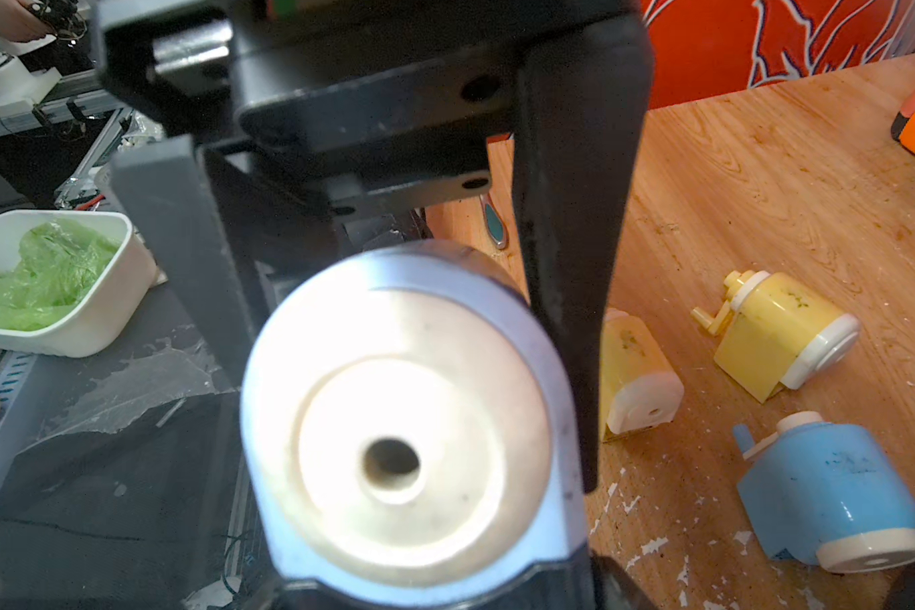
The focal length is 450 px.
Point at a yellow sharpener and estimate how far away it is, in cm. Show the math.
Pixel: (788, 333)
Edge pixels: (727, 373), (811, 290)
Span in the image = √((811 - 727)² + (373 - 290)²) = 118 px
Real span ≈ 8.5 cm
Depth = focal length · real span / span in the image = 450 · 8.5 / 118 = 32.4 cm
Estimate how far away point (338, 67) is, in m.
0.074
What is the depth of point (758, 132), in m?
0.567
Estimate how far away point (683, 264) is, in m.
0.459
